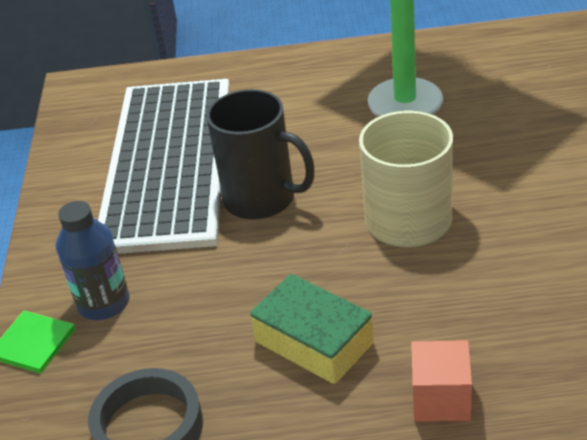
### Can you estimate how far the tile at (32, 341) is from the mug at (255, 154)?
28.6 centimeters

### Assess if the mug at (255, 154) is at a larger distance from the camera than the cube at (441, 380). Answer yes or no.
yes

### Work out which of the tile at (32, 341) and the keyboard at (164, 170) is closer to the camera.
the tile

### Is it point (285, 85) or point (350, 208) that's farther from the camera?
point (285, 85)

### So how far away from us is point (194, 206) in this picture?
108.4 centimeters

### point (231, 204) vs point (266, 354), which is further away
point (231, 204)

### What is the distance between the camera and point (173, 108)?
123.5 centimeters

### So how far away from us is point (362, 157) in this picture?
99.2 centimeters

